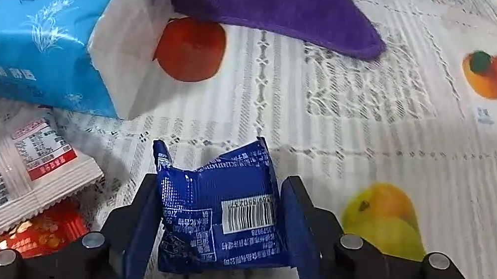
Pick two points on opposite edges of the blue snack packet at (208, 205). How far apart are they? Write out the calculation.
Real size ≈ 4.3 cm
Edge pixels: (163, 207), (280, 202)
Size in the image = √((280 − 163)² + (207 − 202)²) = 117 px
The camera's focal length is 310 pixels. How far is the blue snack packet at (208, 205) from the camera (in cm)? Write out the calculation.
Distance = focal length × real size ÷ size in the image = 310 × 4.3 ÷ 117 = 11.4 cm
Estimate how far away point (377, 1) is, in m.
0.200
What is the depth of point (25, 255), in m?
0.089
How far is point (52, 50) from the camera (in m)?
0.113
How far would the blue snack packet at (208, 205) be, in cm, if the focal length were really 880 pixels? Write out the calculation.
Distance = focal length × real size ÷ size in the image = 880 × 4.3 ÷ 117 = 32.3 cm
